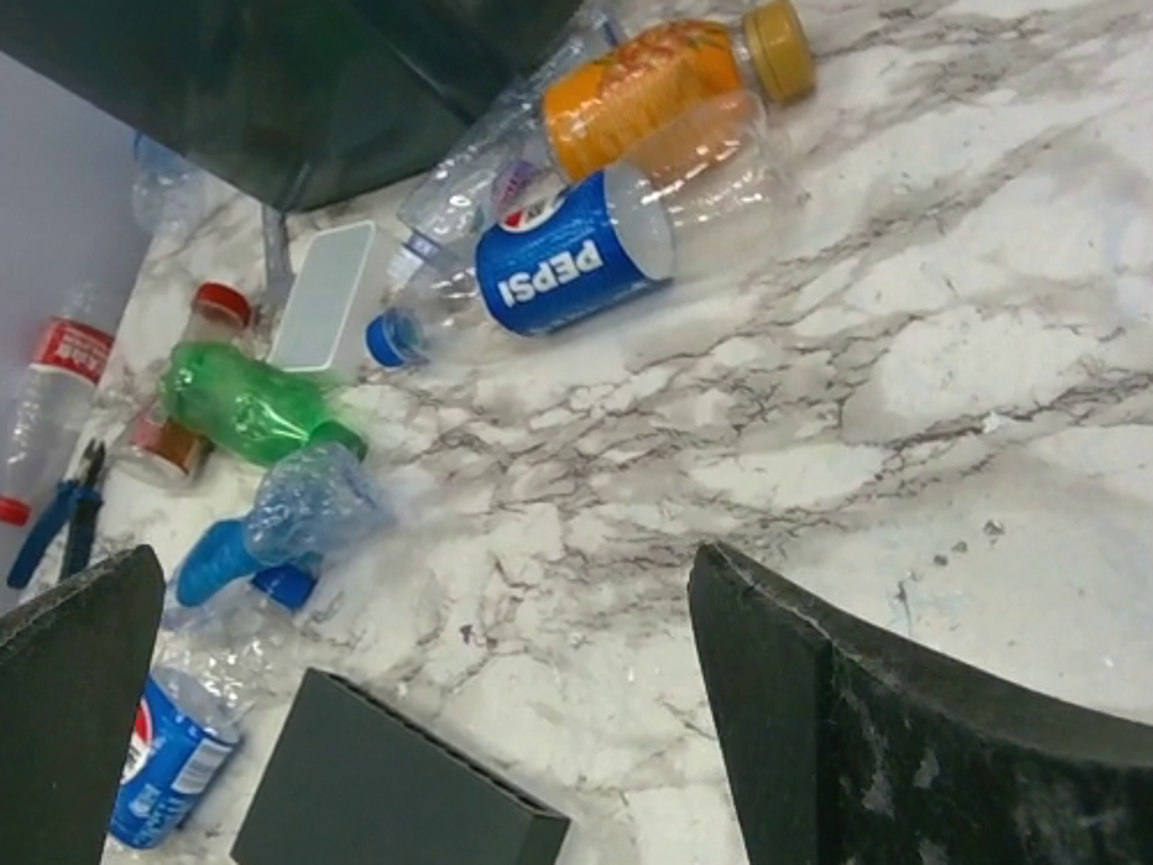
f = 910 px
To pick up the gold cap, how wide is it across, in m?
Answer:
About 0.023 metres.
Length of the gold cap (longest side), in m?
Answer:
Somewhere around 0.040 metres.
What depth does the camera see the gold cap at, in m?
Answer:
Its depth is about 0.376 metres.
